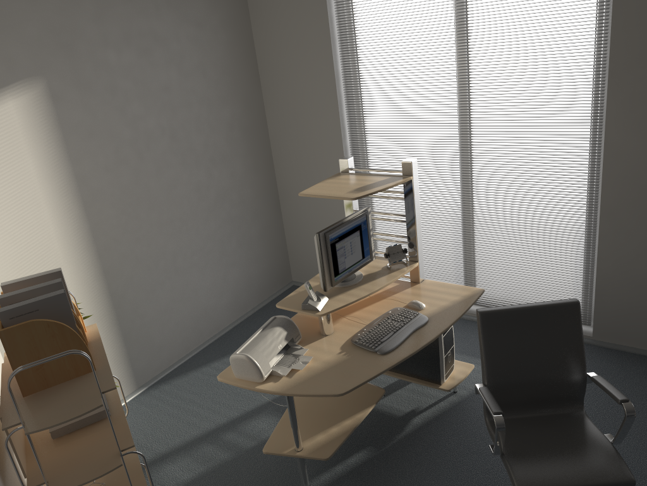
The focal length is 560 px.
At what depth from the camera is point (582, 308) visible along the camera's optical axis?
4148mm

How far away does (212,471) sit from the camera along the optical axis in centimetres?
340

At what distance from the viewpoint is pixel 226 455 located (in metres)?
3.51

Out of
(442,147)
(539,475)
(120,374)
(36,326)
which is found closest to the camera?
(36,326)

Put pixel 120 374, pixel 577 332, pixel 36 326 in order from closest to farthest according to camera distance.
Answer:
pixel 36 326 → pixel 577 332 → pixel 120 374

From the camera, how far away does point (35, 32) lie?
11.0 ft

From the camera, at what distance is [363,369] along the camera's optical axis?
2.92 m

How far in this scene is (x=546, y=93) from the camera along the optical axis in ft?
12.2

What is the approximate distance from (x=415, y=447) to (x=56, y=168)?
282 centimetres

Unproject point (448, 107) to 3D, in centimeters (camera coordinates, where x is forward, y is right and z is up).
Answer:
(414, 93, 100)

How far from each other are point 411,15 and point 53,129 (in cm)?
255

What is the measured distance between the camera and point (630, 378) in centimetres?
370

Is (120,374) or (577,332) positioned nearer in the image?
(577,332)

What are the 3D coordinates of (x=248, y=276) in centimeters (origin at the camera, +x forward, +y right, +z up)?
(514, -69, -30)

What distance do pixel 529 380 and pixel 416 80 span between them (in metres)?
2.44

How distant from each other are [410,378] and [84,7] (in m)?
3.20

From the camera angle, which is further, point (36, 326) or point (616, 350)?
point (616, 350)

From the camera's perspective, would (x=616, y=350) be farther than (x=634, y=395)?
Yes

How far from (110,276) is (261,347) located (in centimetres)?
156

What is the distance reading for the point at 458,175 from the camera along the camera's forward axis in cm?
430

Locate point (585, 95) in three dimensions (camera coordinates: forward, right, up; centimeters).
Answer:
(359, 168, 95)

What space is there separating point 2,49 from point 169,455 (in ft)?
8.61

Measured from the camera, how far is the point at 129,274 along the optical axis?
13.4 ft
